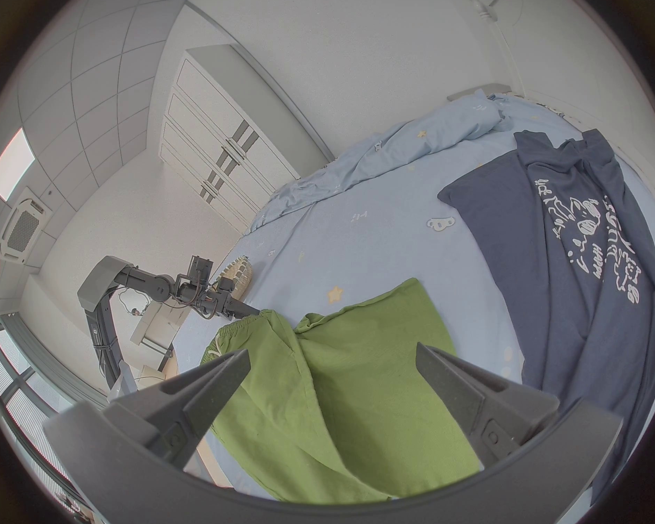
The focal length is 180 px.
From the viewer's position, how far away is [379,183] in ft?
1.75

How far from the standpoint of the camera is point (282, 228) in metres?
0.83

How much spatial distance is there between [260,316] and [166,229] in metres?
3.06

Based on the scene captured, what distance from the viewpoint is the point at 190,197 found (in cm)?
211.4

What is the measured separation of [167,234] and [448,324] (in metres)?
3.40

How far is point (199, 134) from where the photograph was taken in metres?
1.24

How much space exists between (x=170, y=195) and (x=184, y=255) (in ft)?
3.22

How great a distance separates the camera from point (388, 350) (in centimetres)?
20.4

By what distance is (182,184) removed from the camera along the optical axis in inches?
78.07

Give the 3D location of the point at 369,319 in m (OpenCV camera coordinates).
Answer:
(0.060, 0.083, 0.246)

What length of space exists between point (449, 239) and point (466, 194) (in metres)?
0.11

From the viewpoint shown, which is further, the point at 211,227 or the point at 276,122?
the point at 211,227

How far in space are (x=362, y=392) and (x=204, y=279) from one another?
406 mm

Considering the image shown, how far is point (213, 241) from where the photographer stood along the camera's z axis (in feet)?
8.43

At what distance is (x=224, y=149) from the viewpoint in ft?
4.37

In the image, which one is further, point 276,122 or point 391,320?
point 276,122

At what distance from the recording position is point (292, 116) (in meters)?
1.36

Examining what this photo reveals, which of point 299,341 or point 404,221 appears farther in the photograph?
point 404,221

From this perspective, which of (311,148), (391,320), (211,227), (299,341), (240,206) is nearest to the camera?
(391,320)

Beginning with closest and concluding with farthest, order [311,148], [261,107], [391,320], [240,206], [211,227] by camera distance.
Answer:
[391,320]
[261,107]
[311,148]
[240,206]
[211,227]

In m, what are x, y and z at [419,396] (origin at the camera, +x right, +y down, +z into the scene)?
(0.099, 0.145, 0.152)

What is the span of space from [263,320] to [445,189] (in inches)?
18.30

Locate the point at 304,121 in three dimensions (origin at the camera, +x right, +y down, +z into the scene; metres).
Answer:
(-0.219, -1.305, 1.407)
